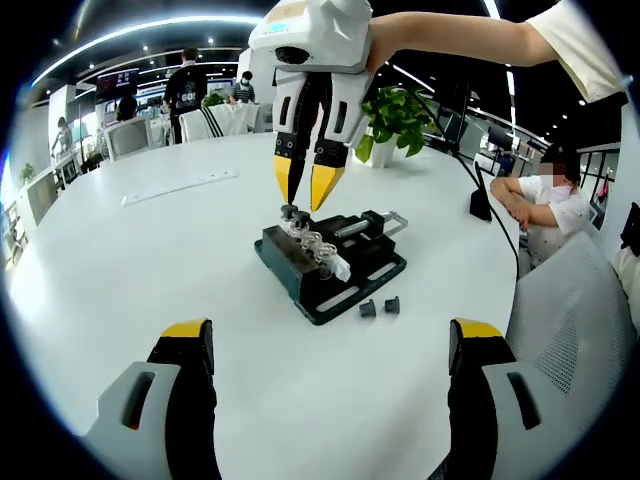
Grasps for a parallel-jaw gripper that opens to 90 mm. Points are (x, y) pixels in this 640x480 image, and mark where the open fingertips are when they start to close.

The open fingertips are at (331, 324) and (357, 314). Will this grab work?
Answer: No

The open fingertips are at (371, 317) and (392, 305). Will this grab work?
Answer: No

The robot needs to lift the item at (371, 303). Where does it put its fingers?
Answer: [[363, 323], [371, 298]]

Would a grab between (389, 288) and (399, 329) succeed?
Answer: Yes

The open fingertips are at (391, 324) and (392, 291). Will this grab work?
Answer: Yes

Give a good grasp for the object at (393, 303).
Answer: [[375, 299], [406, 316]]

